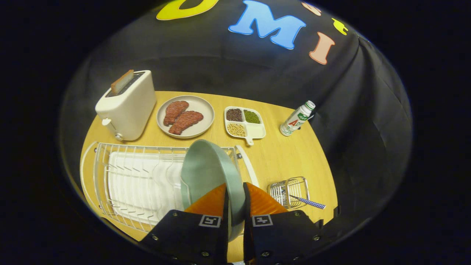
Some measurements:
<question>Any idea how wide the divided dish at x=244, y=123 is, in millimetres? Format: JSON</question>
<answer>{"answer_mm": 161}</answer>
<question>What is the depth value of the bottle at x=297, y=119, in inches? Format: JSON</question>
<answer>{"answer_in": 16.5}</answer>
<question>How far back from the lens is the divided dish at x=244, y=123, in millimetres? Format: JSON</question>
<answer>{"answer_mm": 445}</answer>
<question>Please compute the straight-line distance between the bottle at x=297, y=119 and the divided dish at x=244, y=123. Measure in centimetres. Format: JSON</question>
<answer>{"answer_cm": 20.3}</answer>
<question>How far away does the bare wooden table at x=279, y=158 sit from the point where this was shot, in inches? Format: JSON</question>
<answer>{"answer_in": 16.5}</answer>
